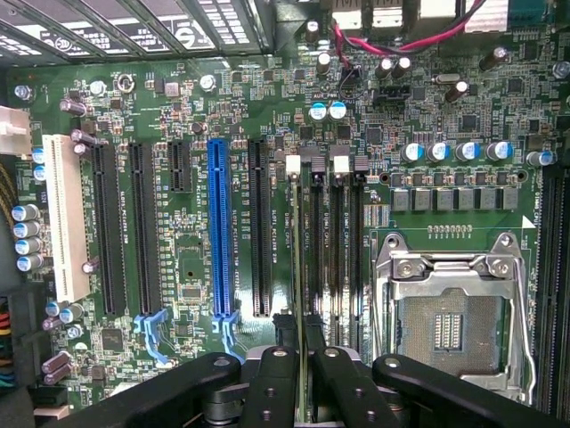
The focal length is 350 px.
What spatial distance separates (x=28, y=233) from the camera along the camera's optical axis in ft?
0.614

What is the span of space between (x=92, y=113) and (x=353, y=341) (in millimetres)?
184

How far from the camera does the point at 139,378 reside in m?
0.199

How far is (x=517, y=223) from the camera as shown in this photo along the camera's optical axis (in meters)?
0.174

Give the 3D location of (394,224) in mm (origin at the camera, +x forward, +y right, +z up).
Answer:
(179, 56, -3)

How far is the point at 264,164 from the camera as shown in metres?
0.175

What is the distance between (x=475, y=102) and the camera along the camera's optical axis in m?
0.171

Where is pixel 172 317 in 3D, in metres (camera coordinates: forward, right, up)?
(0.194, -0.062, -0.055)

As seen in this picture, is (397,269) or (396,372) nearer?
(396,372)

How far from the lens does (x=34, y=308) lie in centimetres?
18.6

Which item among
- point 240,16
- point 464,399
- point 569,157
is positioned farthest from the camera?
point 569,157

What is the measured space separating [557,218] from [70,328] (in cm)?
26.4

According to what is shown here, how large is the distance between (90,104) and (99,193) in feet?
0.157

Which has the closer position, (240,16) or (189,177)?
(240,16)

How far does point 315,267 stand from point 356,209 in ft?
0.121

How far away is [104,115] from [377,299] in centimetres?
17.3

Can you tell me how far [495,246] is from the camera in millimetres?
176

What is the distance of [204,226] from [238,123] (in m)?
0.056

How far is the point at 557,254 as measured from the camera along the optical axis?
173 mm

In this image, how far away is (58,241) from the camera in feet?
0.586

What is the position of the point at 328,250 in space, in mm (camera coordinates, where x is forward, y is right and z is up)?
(182, 23, -17)

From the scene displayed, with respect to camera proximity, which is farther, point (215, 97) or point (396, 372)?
point (215, 97)

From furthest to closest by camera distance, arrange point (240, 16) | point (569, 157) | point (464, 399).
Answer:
point (569, 157)
point (240, 16)
point (464, 399)
